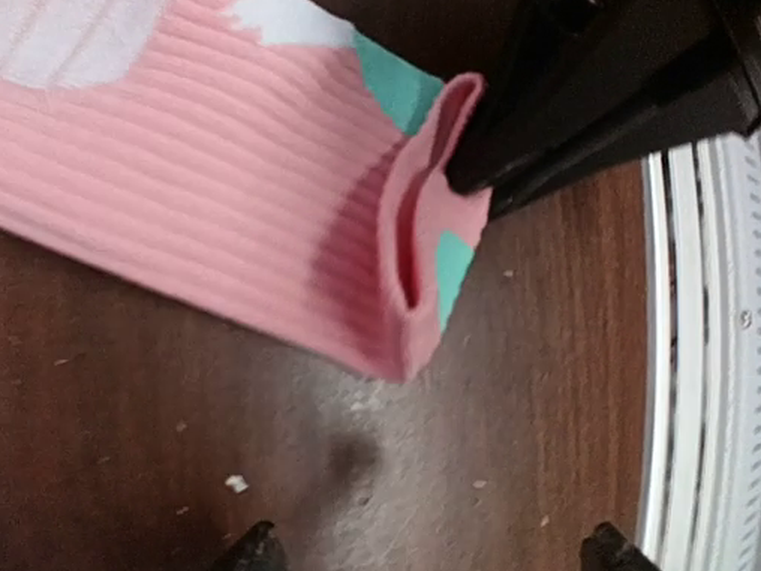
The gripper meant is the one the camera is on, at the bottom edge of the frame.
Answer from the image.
Query: Work out how far the pink sock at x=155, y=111 is from the camera's viewpoint. Round it.
Result: 10 centimeters
Query: In this camera frame, is the pink sock above or below where the gripper is pointing, i.e. should it move up or down?
Result: up
Query: Is the pink sock right of the gripper or left of it?
Result: left
